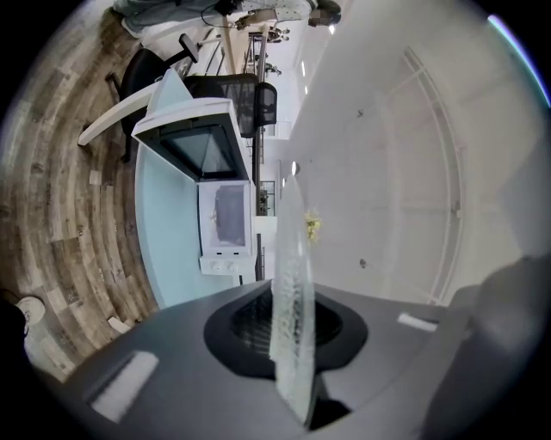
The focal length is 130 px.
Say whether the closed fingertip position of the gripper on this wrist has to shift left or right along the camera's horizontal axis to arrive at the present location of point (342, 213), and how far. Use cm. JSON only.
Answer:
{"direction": "right", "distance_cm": 187.0}

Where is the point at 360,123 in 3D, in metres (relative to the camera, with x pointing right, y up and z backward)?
(2.087, 2.424, -2.525)

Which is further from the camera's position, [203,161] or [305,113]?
[305,113]

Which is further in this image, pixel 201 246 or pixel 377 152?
pixel 377 152

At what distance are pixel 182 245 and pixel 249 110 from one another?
953 mm

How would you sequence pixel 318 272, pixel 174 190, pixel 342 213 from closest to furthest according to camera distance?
pixel 174 190 → pixel 342 213 → pixel 318 272

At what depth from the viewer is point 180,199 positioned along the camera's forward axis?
0.402 metres

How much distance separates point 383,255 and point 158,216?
133.79 inches

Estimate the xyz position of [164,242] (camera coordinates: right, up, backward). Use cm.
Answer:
(-33.5, -7.2, -31.2)

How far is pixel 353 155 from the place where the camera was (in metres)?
2.978

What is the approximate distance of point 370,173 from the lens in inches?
101.35

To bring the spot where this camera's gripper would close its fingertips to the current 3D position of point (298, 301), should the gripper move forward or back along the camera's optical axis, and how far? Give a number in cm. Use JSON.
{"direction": "back", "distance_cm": 2.8}

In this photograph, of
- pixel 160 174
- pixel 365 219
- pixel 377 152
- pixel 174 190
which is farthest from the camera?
pixel 365 219

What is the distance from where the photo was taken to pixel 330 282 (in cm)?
398.5

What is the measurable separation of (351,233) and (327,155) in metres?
2.600

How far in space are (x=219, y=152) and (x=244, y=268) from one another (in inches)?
17.75

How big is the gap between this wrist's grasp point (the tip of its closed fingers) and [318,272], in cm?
520.5

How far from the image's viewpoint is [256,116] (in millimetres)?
796

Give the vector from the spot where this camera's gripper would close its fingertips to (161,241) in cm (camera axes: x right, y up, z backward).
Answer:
(-34.2, -1.4, -18.8)

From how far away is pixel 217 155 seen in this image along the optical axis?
338mm

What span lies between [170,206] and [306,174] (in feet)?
17.812

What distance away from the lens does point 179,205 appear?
397 millimetres

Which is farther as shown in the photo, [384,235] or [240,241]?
[384,235]

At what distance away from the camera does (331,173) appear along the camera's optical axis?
387.2 cm

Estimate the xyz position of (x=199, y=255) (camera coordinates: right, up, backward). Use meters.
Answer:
(-0.353, -0.167, -0.522)

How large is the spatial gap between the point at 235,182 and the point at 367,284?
3640 mm

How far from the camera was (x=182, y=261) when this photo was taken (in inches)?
15.37
